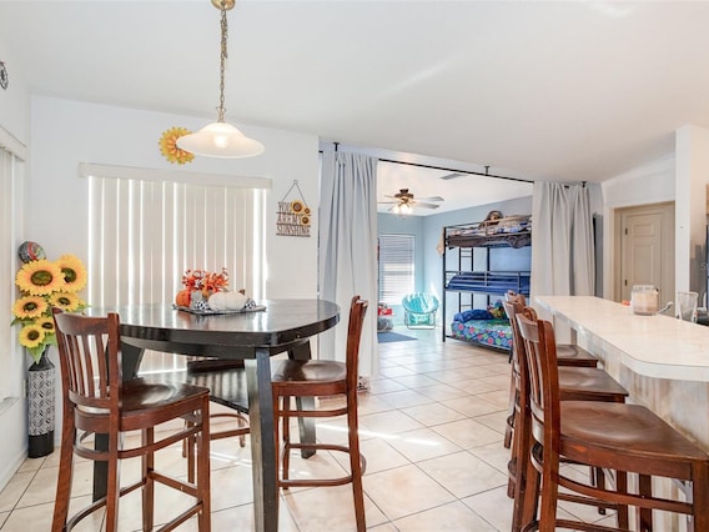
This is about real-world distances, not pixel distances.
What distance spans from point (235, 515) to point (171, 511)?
0.34 metres

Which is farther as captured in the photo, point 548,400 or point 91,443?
point 91,443

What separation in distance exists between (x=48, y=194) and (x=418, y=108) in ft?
8.92

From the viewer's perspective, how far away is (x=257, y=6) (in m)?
1.88

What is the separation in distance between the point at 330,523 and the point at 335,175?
2938mm

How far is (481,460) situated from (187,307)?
6.67ft

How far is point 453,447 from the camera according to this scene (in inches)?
110

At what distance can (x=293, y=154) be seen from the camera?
3.60 metres

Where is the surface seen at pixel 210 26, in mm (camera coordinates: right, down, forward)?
(-729, -1208, 2035)

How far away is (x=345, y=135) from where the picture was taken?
3.64 m

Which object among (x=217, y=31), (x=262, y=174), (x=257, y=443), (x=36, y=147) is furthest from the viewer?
(x=262, y=174)

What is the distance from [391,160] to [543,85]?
187cm

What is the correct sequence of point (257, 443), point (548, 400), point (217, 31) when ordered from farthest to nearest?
point (217, 31), point (257, 443), point (548, 400)

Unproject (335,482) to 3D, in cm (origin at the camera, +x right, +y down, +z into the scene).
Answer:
(-9, 96, 180)

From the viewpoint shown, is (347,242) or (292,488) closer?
(292,488)

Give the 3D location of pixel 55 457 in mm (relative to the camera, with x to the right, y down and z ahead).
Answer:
(-1935, 1240, 2583)

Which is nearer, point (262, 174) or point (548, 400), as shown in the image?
point (548, 400)

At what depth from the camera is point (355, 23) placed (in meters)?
2.02

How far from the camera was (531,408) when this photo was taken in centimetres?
147

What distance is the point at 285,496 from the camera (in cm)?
218

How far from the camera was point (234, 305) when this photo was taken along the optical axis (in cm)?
201

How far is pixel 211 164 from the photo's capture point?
326 centimetres

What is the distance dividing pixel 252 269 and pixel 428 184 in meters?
3.48
